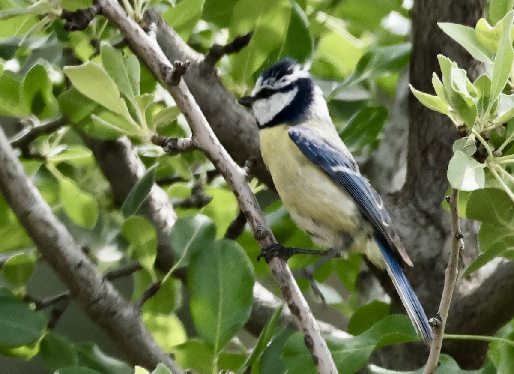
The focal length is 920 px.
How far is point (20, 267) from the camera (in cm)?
26.6
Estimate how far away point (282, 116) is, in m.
0.348
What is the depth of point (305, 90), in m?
0.349
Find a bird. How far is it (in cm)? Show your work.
Position in the image: (324, 178)
Edges: (260, 74), (427, 343)
Apparent size = sqrt((427 - 260)^2 + (343 - 74)^2) = 317 px
True size ≈ 11.0 cm
Distance from the camera = focal length * true size / apparent size = 920 * 11.0 / 317 = 31.9 cm
